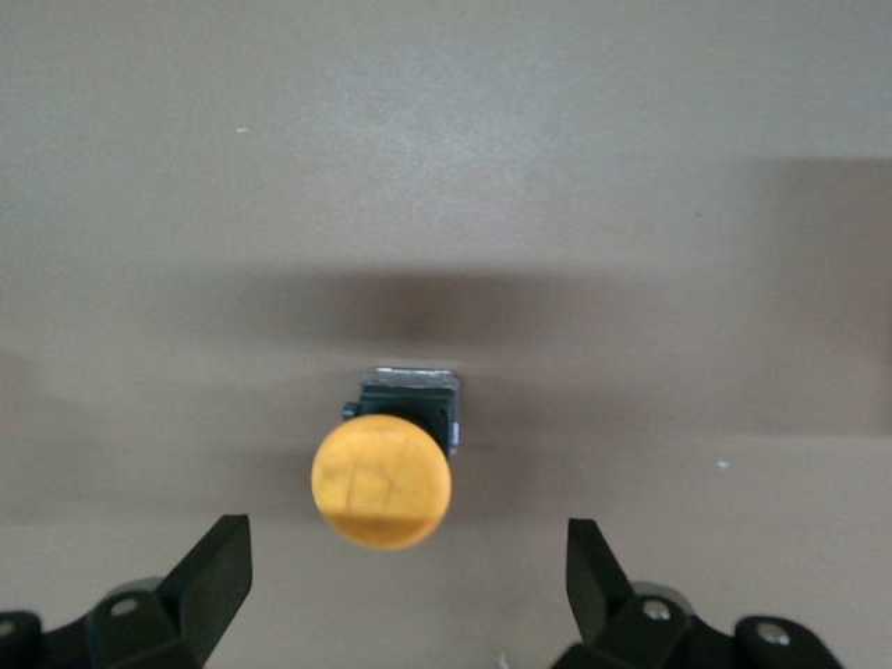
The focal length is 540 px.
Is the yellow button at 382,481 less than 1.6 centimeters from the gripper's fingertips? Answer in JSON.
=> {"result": false}
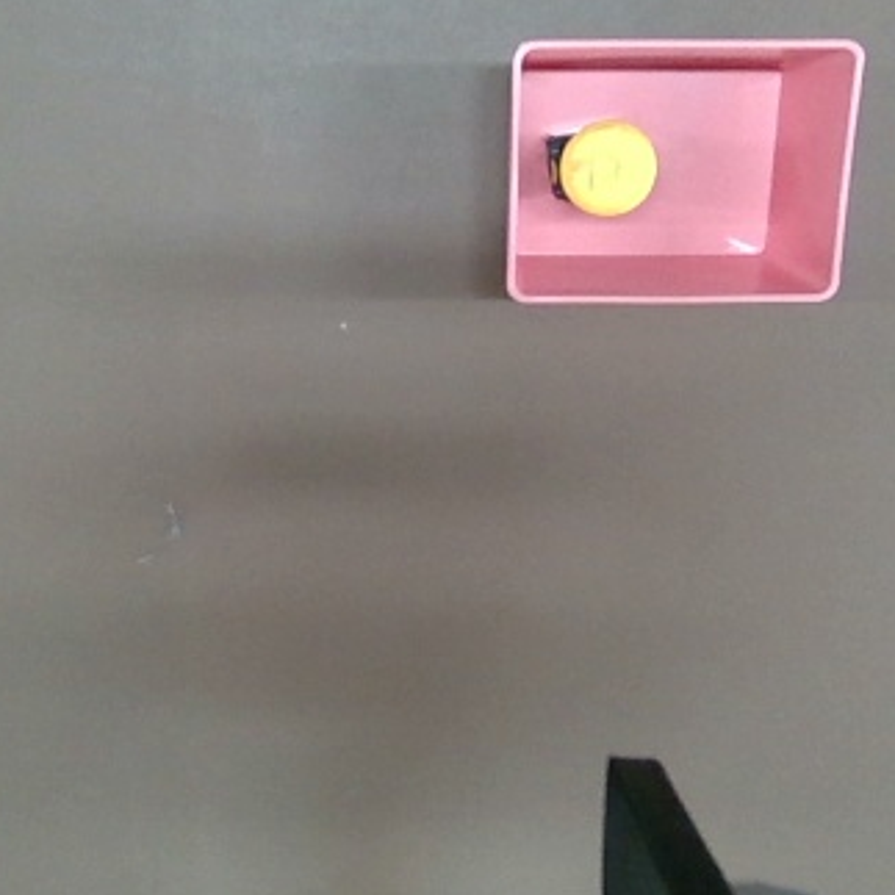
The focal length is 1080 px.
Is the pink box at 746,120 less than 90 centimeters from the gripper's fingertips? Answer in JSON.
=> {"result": true}
